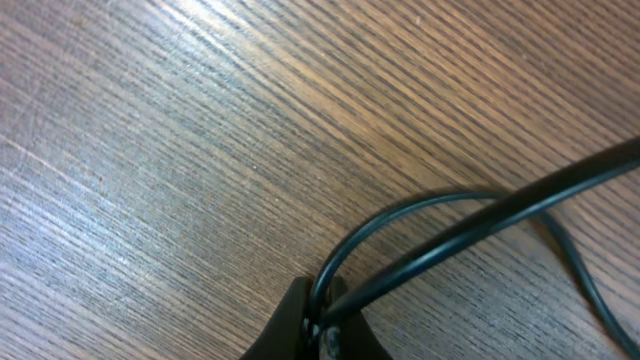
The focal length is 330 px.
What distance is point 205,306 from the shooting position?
100mm

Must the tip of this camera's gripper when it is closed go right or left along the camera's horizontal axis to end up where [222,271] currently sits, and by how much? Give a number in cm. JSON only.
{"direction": "left", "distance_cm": 2.9}

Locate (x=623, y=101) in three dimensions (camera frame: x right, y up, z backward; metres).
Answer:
(0.085, 0.022, -0.091)

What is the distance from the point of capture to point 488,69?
0.090 metres

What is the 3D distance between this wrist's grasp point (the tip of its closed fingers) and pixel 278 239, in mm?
20

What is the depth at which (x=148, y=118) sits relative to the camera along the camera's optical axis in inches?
3.69

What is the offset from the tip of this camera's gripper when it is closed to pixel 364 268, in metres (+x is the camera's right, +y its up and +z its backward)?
(0.014, 0.008, -0.002)

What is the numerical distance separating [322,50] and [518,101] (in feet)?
0.188

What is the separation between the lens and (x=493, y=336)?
0.324 feet

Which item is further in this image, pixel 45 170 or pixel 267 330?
pixel 45 170

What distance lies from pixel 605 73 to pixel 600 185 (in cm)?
3.2

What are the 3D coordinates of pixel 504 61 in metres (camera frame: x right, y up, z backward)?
(0.052, 0.033, -0.090)

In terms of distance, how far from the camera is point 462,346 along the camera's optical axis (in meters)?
0.099

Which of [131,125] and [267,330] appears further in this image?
[131,125]

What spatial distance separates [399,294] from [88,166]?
101 mm

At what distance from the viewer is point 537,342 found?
9.9 centimetres

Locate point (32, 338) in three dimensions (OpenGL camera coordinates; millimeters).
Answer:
(-92, -50, -102)

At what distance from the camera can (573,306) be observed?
97 millimetres

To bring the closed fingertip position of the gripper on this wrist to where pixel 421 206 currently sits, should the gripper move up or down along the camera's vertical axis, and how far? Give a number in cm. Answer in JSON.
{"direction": "up", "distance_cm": 2.6}

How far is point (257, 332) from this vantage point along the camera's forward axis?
0.100 metres

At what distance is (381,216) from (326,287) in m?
0.026

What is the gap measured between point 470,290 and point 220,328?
78 mm

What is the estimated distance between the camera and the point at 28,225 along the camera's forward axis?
98 millimetres
